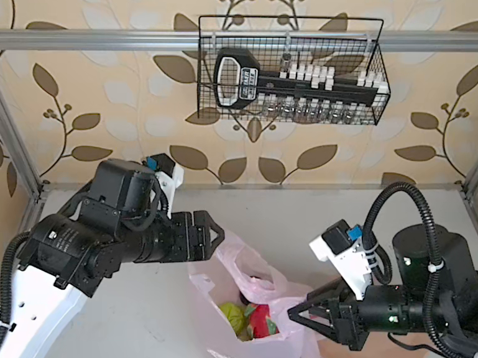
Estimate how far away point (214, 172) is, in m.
1.230
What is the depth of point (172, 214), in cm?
60.2
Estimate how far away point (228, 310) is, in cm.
92.6
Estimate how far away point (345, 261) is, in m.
0.550
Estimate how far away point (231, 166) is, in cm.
121.5
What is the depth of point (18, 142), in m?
1.140
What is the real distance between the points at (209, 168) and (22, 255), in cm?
80.8
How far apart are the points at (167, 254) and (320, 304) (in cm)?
20.6
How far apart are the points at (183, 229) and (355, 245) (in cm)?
21.6
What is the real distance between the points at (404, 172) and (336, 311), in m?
0.795
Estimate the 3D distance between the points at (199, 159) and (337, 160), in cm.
36.0
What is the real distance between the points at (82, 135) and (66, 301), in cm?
79.8
